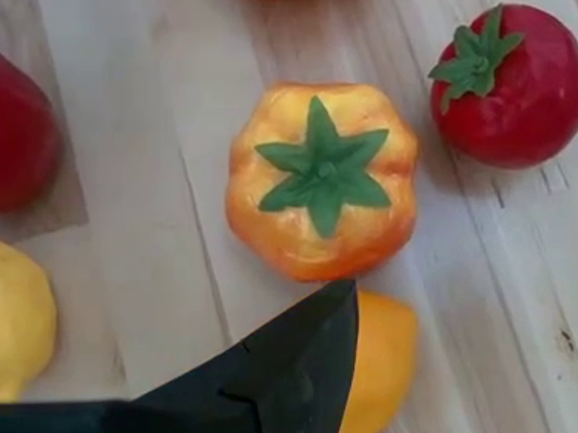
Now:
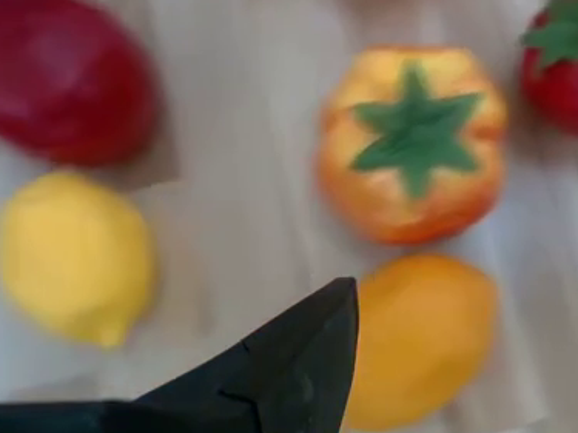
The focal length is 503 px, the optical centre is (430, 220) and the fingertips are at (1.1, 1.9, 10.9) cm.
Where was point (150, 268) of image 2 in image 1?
[49, 319]
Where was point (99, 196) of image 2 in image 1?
out of view
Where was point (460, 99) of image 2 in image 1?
[366, 136]
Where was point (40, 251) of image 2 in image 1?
out of view
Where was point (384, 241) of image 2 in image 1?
[299, 278]
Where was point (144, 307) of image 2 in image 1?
[43, 361]
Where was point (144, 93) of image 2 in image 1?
[40, 136]
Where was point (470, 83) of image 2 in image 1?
[377, 120]
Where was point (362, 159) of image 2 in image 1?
[269, 200]
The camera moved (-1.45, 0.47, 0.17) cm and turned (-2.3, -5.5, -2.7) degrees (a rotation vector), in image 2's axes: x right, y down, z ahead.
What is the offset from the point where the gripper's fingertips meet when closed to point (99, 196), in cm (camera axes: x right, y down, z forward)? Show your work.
Same point in image 1: out of view, so can't triangulate
Depth by eye ≈ 19.3 cm
Right of the camera ≈ -12.9 cm
Down from the camera ≈ -0.9 cm
From the fingertips = (right, down, depth) - fingertips = (-12.9, -0.9, 19.3) - (1.1, 1.9, 10.9) = (-14.0, -2.8, 8.4) cm
Between the fingers? no
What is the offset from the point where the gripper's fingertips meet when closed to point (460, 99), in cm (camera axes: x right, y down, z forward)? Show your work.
Same point in image 1: (366, 136)
Lens distortion: small
With the camera's turn undone = (366, 136) rotated by (2.3, 5.5, 2.7) degrees = (419, 114)
Parallax in x = 419 - 460 = -41 px
Pixels from centre = 419 - 430 = -11 px
Depth = (focal length × move right - pixels from centre × move ahead) / parallax = (503 × (-1.45) - (-11) × 0.17) / (-41) = (-729.35 - (-1.87)) / (-41) = -727.48 / (-41) = 17.7 cm
Right of the camera = (x - centre x) × depth / focal length = (460 - 430) × 17.7 / 503 = 1.1 cm
Down from the camera = (y - centre y) × depth / focal length = (99 - 220) × 17.7 / 503 = -4.3 cm
From the fingertips = (right, down, depth) - fingertips = (1.1, -4.3, 17.7) - (1.1, 1.9, 10.9) = (0.0, -6.2, 6.8) cm
Between the fingers? no
